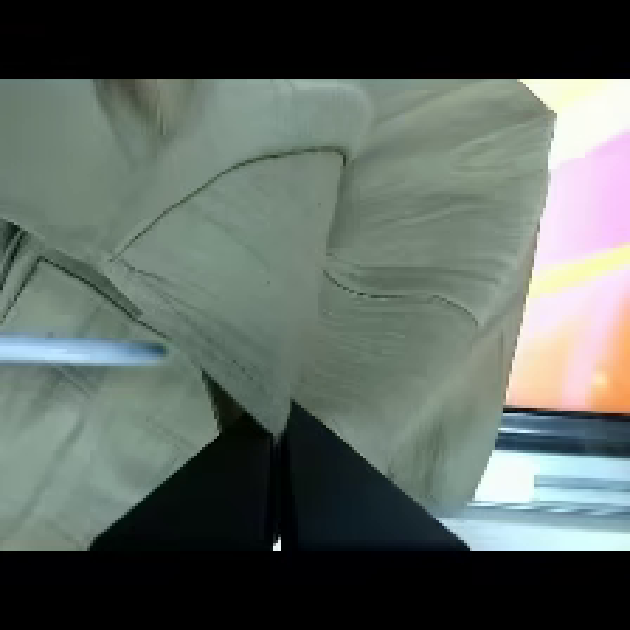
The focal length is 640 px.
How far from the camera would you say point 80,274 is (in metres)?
0.348

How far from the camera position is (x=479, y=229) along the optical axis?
29.2 centimetres

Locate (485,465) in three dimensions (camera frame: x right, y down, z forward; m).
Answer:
(0.118, 0.065, 0.360)

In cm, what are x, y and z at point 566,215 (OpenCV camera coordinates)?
(14.6, -6.7, 32.2)

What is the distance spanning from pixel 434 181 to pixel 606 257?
0.109m

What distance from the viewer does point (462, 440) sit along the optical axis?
35.1 centimetres

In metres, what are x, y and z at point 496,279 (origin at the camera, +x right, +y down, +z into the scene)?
(0.103, -0.032, 0.300)

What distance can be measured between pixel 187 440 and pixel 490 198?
0.210 m

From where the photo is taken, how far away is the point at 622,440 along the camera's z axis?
359 millimetres

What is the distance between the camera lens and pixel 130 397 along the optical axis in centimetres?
37.2

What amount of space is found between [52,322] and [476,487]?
0.257 m

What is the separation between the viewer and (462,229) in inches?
11.53

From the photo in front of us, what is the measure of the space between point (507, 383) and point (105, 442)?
0.755 ft

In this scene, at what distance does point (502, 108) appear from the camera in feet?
0.898

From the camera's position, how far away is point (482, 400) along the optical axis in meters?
0.342

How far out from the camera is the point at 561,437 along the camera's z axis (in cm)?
36.2

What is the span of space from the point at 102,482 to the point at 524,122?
0.299 m

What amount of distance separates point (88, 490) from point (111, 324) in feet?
0.360
